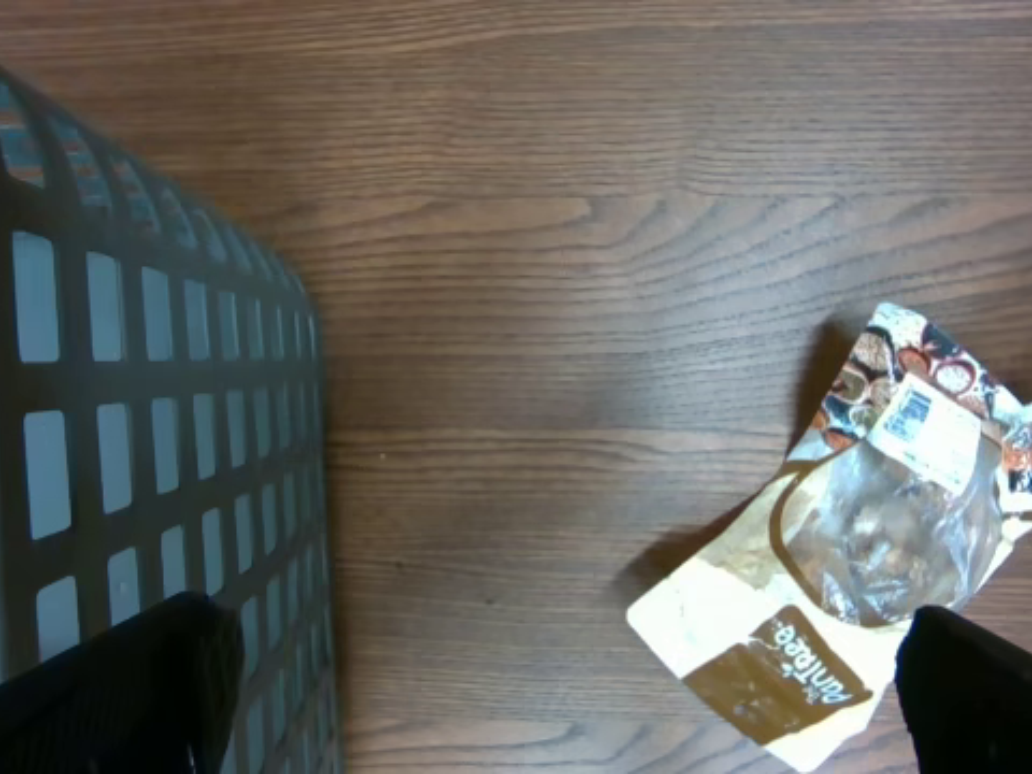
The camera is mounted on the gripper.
Which way does the white label at (925, 431) travel if it's shoved inward, toward the photo's middle, left or right? -> left
If I flick the white label at (925, 431) sideways toward whichever left-or-right border of the image is closest, does it go left or right? -> right
